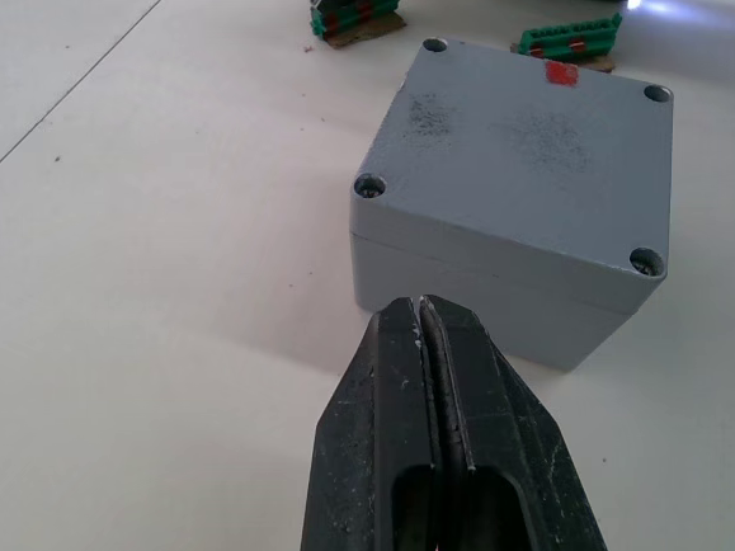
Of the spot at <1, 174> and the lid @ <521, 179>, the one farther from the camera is the spot at <1, 174>.
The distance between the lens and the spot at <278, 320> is 14.8 centimetres.
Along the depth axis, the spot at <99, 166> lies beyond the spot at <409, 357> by 11.0 centimetres.
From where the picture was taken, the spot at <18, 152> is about 18.7 centimetres away.
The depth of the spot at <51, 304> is 15.2 centimetres.
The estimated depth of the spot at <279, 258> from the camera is 15.9 centimetres.
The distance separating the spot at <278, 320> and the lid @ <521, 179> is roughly 7.9 centimetres.
